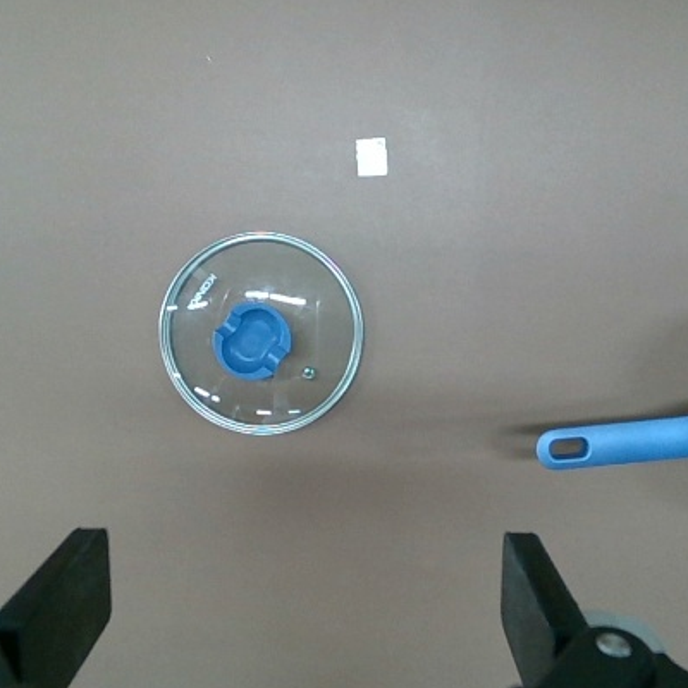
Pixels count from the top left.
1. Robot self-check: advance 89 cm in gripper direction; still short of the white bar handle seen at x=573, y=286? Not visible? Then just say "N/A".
N/A
